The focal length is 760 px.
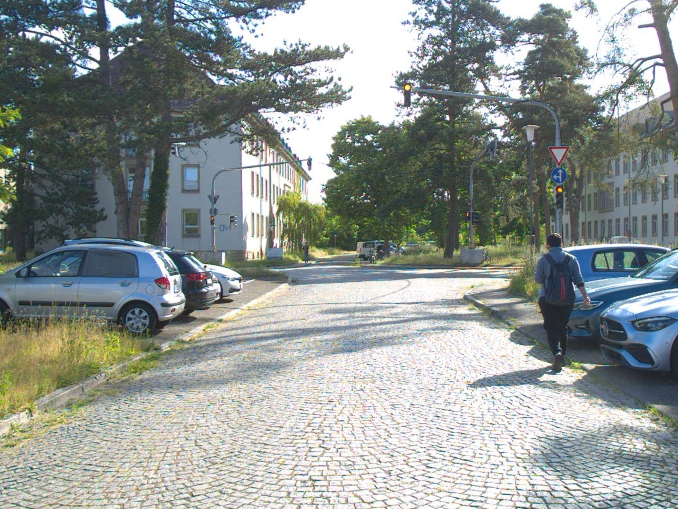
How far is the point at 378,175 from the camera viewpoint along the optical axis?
222 feet

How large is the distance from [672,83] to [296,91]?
15782mm

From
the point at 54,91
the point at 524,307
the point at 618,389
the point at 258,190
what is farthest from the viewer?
the point at 258,190

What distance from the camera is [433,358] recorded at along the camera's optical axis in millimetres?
10260

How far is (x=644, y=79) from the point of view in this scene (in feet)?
106

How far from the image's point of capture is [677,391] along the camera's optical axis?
7996mm

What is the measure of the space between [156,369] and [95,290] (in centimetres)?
357

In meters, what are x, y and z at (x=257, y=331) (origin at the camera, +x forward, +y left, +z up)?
(13.99, 1.48, -1.33)

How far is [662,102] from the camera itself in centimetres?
3008

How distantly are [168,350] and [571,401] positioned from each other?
6796mm

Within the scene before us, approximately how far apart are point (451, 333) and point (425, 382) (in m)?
4.83

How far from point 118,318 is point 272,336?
8.79 ft

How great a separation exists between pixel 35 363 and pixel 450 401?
4.88 meters

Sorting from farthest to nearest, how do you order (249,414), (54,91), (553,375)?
1. (54,91)
2. (553,375)
3. (249,414)

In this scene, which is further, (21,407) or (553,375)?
(553,375)

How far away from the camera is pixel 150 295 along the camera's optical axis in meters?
13.3

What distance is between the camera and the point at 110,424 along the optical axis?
693 centimetres

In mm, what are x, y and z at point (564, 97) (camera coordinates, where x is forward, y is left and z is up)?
(50257, -15090, 9999)

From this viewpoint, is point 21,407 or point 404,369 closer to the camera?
point 21,407

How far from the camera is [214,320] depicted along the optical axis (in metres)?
16.6

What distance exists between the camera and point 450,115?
55109 mm

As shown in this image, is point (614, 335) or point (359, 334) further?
point (359, 334)

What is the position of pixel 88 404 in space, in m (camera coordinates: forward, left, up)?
(8.04, 2.58, -1.47)
